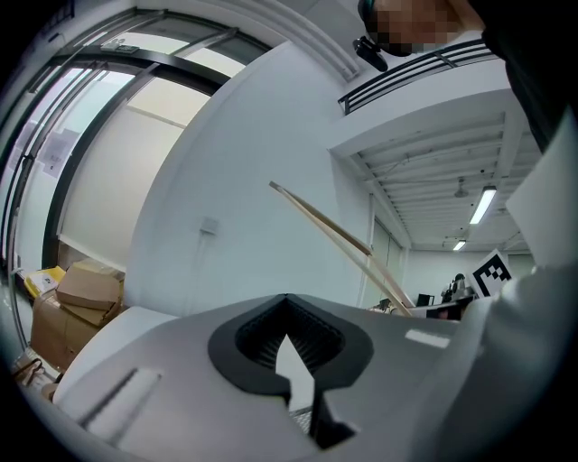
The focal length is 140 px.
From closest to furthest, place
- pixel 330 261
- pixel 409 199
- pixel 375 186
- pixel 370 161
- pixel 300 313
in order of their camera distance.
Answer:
pixel 300 313
pixel 330 261
pixel 370 161
pixel 375 186
pixel 409 199

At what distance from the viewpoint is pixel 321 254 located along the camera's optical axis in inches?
48.46

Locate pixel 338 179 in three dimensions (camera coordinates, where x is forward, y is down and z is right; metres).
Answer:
(1.471, -0.584, 0.577)

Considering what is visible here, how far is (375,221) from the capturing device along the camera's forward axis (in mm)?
2758

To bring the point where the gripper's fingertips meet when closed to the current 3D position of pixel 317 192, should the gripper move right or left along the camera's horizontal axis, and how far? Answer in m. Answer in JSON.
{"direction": "right", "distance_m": 0.265}

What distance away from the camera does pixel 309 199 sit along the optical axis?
1.171 m

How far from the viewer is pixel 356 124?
3.834 feet

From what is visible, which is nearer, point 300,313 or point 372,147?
point 300,313

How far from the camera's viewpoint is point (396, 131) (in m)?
0.931

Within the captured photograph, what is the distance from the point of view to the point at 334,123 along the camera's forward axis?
1.441 m

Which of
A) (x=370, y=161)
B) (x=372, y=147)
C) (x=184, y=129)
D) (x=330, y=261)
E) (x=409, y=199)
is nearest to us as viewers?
(x=184, y=129)

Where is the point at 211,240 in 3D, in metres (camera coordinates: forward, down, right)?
(0.725, 0.063, -0.439)

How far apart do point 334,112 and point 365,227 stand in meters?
1.827

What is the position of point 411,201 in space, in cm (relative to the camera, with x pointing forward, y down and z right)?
(228.8, -59.4, 260.9)

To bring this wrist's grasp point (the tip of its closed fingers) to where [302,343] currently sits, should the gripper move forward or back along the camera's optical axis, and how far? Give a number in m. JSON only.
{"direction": "back", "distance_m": 0.025}

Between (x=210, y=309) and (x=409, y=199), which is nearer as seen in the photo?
(x=210, y=309)

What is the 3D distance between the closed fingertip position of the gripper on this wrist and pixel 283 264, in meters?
0.901

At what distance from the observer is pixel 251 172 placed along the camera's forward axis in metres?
0.879

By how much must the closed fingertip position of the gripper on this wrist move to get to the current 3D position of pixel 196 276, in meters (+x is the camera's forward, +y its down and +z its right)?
(0.551, 0.211, -0.523)

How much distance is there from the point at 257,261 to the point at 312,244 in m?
0.514

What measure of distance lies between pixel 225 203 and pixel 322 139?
4.278 ft

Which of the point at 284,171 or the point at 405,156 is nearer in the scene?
the point at 284,171

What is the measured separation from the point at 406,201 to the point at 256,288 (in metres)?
3.280

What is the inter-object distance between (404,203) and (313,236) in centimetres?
271.3

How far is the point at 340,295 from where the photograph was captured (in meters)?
1.412

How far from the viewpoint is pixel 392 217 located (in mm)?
2637

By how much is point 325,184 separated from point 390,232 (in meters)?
3.448
